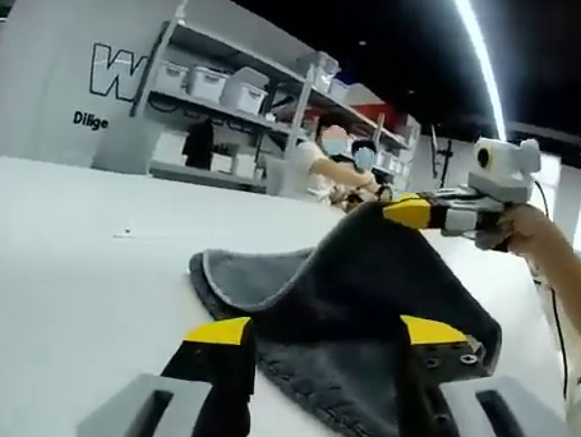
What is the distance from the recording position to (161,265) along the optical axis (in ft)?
1.045

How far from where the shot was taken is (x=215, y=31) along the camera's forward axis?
7.535 ft

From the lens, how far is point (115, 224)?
394 millimetres

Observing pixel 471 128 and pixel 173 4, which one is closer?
pixel 173 4

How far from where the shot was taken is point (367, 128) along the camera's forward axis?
3698 millimetres

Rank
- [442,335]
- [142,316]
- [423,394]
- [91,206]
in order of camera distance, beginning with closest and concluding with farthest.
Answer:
[423,394] → [442,335] → [142,316] → [91,206]

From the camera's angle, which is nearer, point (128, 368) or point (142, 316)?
point (128, 368)

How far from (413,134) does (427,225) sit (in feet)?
17.097

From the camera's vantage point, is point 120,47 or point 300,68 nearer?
point 120,47

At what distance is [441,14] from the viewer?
186.4 centimetres

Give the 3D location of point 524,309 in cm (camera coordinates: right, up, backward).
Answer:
(49.1, -21.1, -39.4)

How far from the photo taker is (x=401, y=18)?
2.179 metres

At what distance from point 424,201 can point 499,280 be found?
2.085ft

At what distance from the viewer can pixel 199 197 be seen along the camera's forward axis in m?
0.830

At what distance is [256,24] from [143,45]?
1355 millimetres

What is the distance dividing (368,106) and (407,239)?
4.740 metres

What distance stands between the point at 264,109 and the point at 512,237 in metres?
3.062

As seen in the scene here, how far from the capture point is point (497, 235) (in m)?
0.246

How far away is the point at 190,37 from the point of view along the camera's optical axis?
181.9 centimetres

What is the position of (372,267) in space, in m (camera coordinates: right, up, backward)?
(0.080, -0.050, -0.257)

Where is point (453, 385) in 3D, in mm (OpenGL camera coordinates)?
(43, -48, -54)

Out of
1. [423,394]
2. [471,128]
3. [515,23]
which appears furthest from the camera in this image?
[471,128]

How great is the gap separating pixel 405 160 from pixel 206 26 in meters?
4.106
